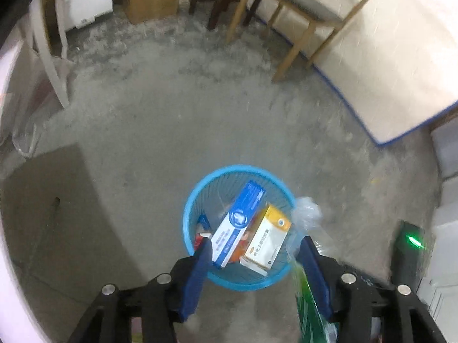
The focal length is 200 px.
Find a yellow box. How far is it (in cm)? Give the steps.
Location: (266, 242)
Edges: (253, 264), (280, 210)
Span in pixels = √((280 - 253)² + (264 - 210)²) = 60 px
Physical span ≈ 12.7 cm
Depth = focal length × physical span / span in pixels = 200 × 12.7 / 60 = 42.3 cm
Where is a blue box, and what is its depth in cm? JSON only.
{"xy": [240, 219], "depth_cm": 37.8}
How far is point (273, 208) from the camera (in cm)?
42.0
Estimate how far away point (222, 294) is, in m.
0.51
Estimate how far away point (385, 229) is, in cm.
86.5
